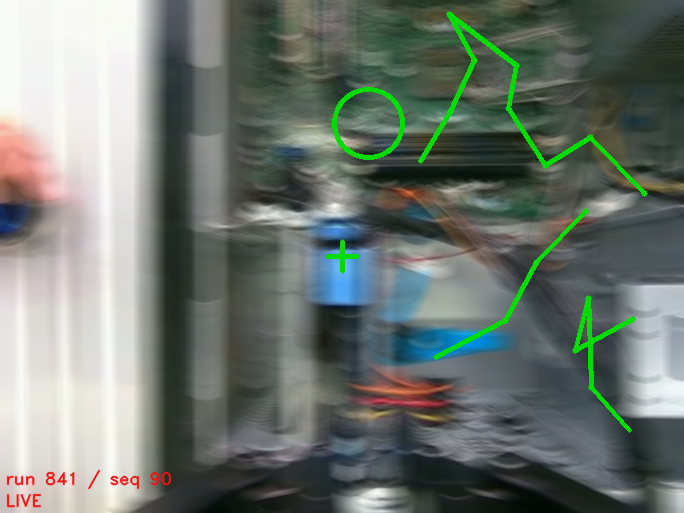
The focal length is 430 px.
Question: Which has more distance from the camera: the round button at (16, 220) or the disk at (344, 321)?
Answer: The round button, by depth.

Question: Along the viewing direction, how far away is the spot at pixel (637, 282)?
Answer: Roughly 9.4 inches.

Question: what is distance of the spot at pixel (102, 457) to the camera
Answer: The camera is 14.7 inches from the spot at pixel (102, 457).

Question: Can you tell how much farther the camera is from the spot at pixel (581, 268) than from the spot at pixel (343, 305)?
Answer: The spot at pixel (581, 268) sits 2.5 inches further back.

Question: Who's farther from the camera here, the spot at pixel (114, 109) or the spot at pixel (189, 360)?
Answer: I'd go with the spot at pixel (114, 109).

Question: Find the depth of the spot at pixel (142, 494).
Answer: It's roughly 14.6 inches from the lens.

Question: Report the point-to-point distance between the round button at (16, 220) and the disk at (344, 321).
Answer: About 12.4 inches.

